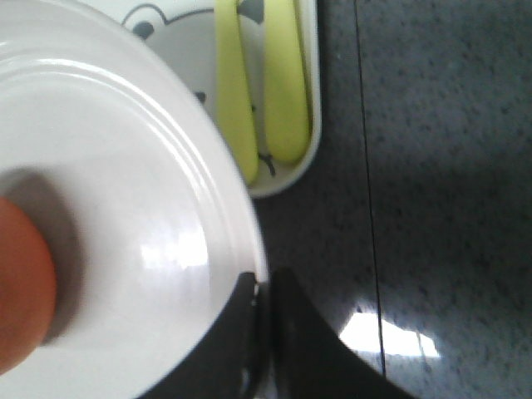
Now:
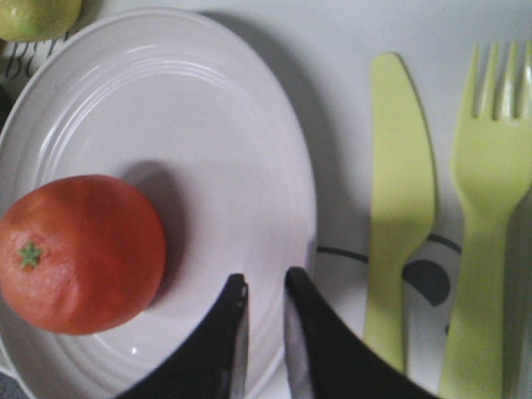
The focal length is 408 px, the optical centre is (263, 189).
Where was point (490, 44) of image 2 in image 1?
out of view
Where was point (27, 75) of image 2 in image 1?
out of view
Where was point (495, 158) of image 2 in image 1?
out of view
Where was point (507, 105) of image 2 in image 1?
out of view
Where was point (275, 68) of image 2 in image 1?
out of view
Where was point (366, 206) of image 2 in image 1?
out of view
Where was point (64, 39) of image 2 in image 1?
out of view
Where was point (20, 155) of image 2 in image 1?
out of view
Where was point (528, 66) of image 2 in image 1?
out of view
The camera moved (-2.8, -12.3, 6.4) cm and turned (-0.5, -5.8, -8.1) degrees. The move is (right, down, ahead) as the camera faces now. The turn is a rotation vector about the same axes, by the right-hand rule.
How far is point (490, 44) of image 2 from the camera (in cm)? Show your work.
Match in image 1: out of view, so can't triangulate
Depth by eye ~ 14.2 cm
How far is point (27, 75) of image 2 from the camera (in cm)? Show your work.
Match in image 1: out of view, so can't triangulate
Depth by eye ~ 26.7 cm
